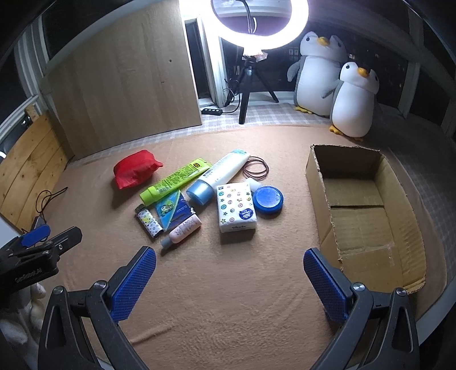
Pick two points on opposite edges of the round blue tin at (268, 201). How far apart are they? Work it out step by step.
True size: about 5.0 cm
Edges: (268, 185), (268, 215)
Size in pixels = 215 - 185 = 30 px
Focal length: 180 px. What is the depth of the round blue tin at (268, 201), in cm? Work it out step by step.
Distance = focal length * true size / size in pixels = 180 * 5.0 / 30 = 30.0 cm
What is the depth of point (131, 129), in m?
0.464
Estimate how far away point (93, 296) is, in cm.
5.2
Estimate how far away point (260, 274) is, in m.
0.222
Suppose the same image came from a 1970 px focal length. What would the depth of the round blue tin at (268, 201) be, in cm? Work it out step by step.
Distance = focal length * true size / size in pixels = 1970 * 5.0 / 30 = 328.3 cm
